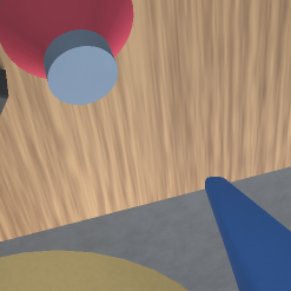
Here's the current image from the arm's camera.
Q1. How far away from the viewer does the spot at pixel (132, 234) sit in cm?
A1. 170

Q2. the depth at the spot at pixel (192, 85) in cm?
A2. 43

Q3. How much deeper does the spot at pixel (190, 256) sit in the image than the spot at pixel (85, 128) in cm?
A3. 143

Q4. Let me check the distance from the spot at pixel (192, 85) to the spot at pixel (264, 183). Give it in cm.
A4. 131

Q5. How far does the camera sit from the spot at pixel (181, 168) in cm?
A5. 50

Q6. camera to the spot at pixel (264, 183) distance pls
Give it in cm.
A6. 169

